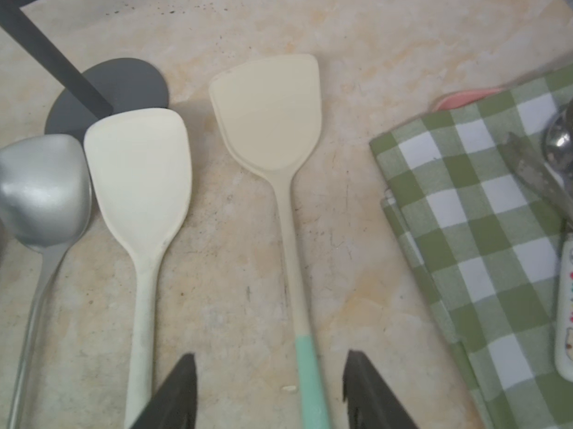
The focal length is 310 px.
In the wrist cam, what up/down offset separates the end effector's pointing axis from the cream spatula near <268, 116>?
Answer: 1.2 cm up in the tool frame.
my fingertips and the green checked cloth near <509, 222>: how far apart?
Answer: About 20.2 cm from the green checked cloth near <509, 222>.
How far is the white-handled spoon near <572, 318> laterally from where the fingertips are?
Answer: Just about 18.0 cm to the right.
Measured only along the gripper's pointing direction, how far away from the fingertips is the cream spatula near <268, 116>?
Answer: 20.9 cm from the fingertips.
How far do I shift left or right to line up with the cream spatula near <268, 116>?
Answer: 0.8 cm to the left or so.
Depth reading at the white-handled spoon near <572, 318>?
Answer: I'd estimate 18.8 cm.
